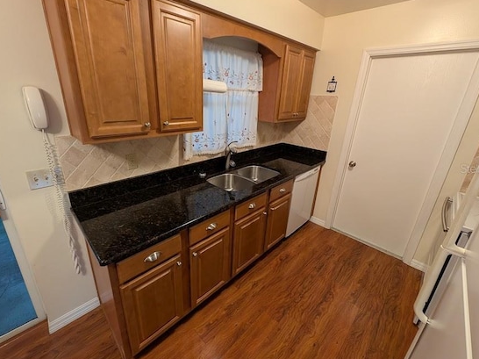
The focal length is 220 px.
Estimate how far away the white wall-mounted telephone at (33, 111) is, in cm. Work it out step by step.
Edge pixels: (30, 85), (42, 130)
Actual size across the view ≈ 23.5 cm
Size in the image = √((42 - 30)² + (130 - 85)²) = 47 px
Distance = focal length × actual size / size in the image = 220 × 23.5 / 47 = 110.0 cm
